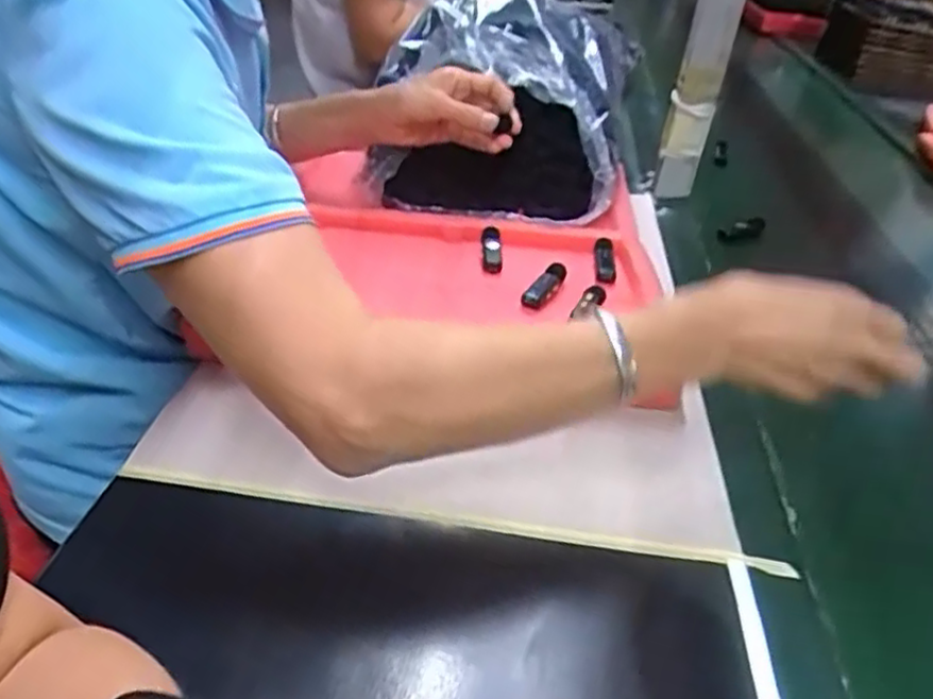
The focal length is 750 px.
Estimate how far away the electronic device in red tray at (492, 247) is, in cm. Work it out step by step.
Edge pixels: (490, 226), (493, 274)
Actual size ≈ 4.4 cm
Apparent size = sqrt((493 - 490)^2 + (274 - 226)^2) = 48 px
Distance = focal length * actual size / apparent size = 750 * 4.4 / 48 = 68.8 cm
